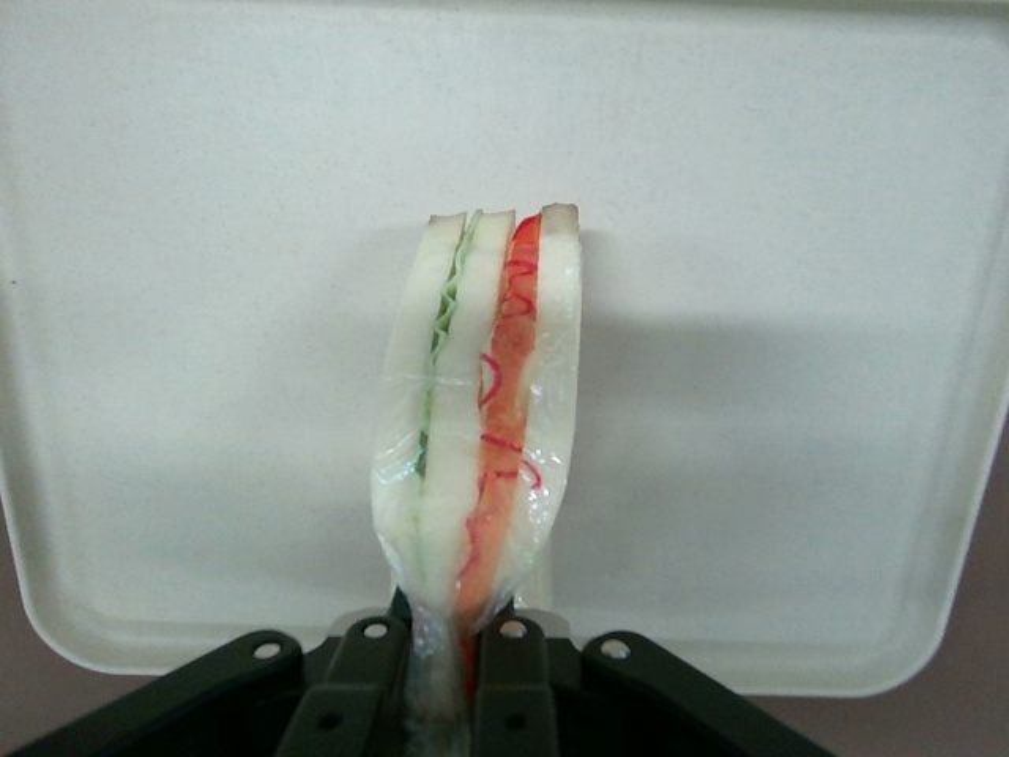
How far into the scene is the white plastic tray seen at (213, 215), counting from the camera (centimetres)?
21.5 centimetres.
